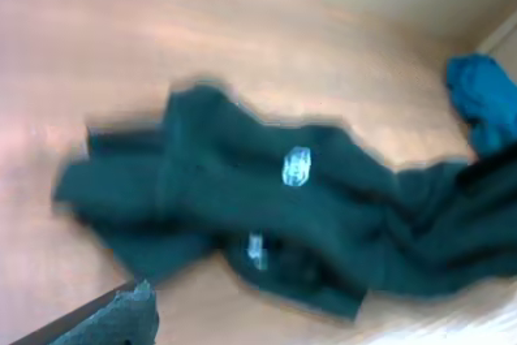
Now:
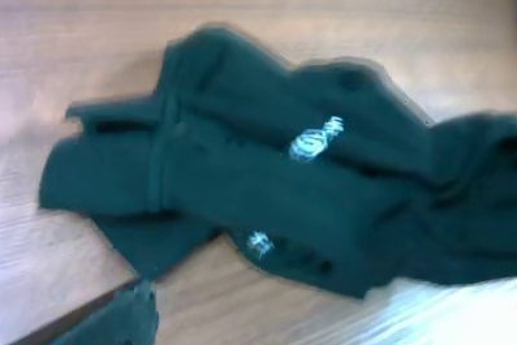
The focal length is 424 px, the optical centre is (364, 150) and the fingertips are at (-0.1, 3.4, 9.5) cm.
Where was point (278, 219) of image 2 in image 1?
[276, 221]
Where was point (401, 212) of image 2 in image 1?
[381, 236]
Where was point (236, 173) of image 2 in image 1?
[235, 187]
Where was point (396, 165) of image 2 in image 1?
[372, 189]
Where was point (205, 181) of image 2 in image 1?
[208, 191]
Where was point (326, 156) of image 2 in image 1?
[311, 184]
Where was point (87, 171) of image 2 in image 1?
[101, 178]
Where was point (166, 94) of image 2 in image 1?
[172, 125]
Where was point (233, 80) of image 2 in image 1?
[226, 122]
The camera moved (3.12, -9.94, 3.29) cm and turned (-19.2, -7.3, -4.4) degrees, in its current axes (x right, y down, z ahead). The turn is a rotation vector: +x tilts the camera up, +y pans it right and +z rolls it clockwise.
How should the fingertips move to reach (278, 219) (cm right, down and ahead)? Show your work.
Match in image 1: (276, 221)
Lens distortion: small
Without the rotation = (276, 221) rotated by (19.2, 7.3, 4.4) degrees = (332, 73)
Shift in y = 73 - 219 = -146 px
Pixels from centre = 73 - 150 = -77 px
Depth = (focal length × move down - pixels from centre × move ahead) / shift = (424 × (-9.94) - (-77) × 3.29) / (-146) = (-4214.56 - (-253.33)) / (-146) = -3961.23 / (-146) = 27.1 cm
Right of the camera = (x - centre x) × depth / focal length = (278 - 364) × 27.1 / 424 = -5.5 cm
Down from the camera = (y - centre y) × depth / focal length = (219 - 150) × 27.1 / 424 = 4.4 cm
Offset = (right, down, depth) - fingertips = (-5.5, 4.4, 27.1) - (-0.1, 3.4, 9.5) = (-5.4, 1.0, 17.6) cm
Would closing now pinch that exact spot? no
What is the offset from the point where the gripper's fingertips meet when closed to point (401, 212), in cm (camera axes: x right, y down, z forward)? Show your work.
Match in image 1: (381, 236)
Lens distortion: small
Without the rotation = (381, 236) rotated by (19.2, 7.3, 4.4) degrees = (434, 96)
Shift in y = 96 - 212 = -116 px
Pixels from centre = 96 - 150 = -54 px
Depth = (focal length × move down - pixels from centre × move ahead) / shift = (424 × (-9.94) - (-54) × 3.29) / (-116) = (-4214.56 - (-177.66)) / (-116) = -4036.9 / (-116) = 34.8 cm
Right of the camera = (x - centre x) × depth / focal length = (401 - 364) × 34.8 / 424 = 3.0 cm
Down from the camera = (y - centre y) × depth / focal length = (212 - 150) × 34.8 / 424 = 5.1 cm
Offset = (right, down, depth) - fingertips = (3.0, 5.1, 34.8) - (-0.1, 3.4, 9.5) = (3.1, 1.7, 25.3) cm
Would closing now pinch that exact spot? no
